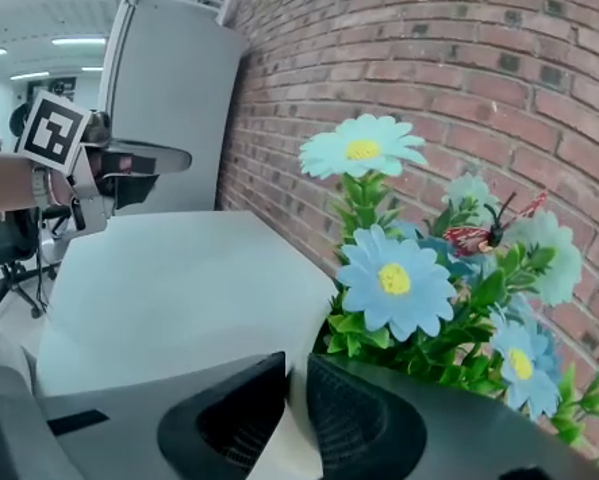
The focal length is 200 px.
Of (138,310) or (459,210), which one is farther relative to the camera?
(138,310)

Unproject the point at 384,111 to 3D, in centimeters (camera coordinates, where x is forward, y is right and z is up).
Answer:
(39.6, 18.5, 28.5)

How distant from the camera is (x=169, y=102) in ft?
2.167

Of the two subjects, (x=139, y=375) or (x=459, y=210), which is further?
(x=139, y=375)

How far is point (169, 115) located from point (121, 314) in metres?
0.794

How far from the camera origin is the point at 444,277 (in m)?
0.096

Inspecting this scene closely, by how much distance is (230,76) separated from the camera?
2.480ft

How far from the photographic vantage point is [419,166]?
0.358 meters

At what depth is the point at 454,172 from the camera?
0.310m

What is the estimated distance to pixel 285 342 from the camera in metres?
0.313

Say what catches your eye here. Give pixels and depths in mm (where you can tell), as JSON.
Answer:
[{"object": "flowers", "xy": [398, 280], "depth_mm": 99}, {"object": "white pot wall", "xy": [279, 464]}]

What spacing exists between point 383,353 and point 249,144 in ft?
3.020

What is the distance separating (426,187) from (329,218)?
25.7 cm

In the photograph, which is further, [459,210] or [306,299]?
[306,299]

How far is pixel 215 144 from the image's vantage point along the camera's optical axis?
0.876 meters

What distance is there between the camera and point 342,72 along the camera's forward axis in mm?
459

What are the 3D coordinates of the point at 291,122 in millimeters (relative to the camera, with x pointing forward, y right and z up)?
(625, -26, 385)

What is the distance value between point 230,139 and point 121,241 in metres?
0.764
